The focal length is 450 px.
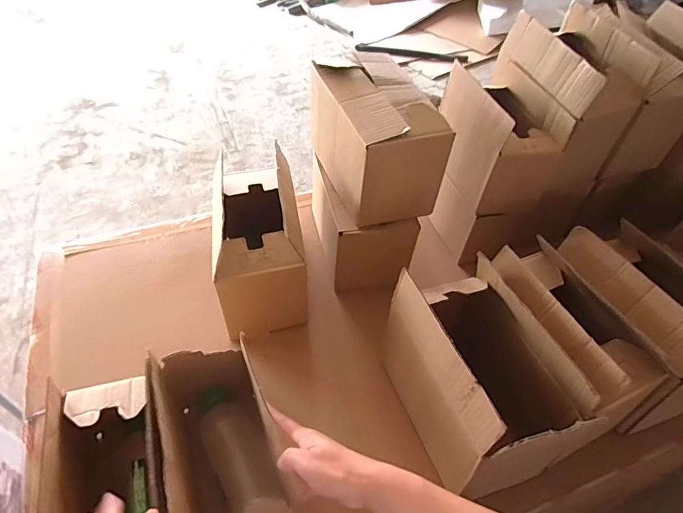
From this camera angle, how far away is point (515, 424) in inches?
23.85

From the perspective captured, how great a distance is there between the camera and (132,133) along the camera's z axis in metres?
2.551

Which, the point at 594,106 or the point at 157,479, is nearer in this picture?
the point at 157,479

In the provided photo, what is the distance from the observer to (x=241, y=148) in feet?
8.241

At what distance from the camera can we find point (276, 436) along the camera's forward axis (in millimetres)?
472

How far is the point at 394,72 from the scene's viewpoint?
71.3cm

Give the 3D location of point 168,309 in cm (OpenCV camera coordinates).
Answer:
(-29.6, 9.0, 77.4)

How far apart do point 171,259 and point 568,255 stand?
674 mm

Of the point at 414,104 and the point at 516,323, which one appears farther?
the point at 414,104

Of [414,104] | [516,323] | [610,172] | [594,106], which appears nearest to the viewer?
[516,323]

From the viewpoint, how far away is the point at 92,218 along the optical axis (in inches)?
82.06

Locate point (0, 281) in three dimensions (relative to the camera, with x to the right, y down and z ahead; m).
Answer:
(-1.375, 0.099, 1.827)

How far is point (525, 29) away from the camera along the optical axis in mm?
749

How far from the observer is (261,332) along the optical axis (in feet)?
2.485

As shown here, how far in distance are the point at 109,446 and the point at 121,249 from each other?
0.381 meters

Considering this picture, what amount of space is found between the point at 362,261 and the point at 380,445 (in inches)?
11.25

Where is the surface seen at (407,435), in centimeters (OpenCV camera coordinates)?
(9.7, 26.2, 66.4)

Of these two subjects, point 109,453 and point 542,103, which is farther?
point 542,103

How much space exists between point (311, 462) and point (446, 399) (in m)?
0.174

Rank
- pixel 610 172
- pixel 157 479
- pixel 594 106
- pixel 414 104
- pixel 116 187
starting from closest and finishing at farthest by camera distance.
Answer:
pixel 157 479, pixel 414 104, pixel 594 106, pixel 610 172, pixel 116 187

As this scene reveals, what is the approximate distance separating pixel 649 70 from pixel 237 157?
2.074 metres

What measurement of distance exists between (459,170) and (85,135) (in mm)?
2420

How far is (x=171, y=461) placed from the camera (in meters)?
0.455
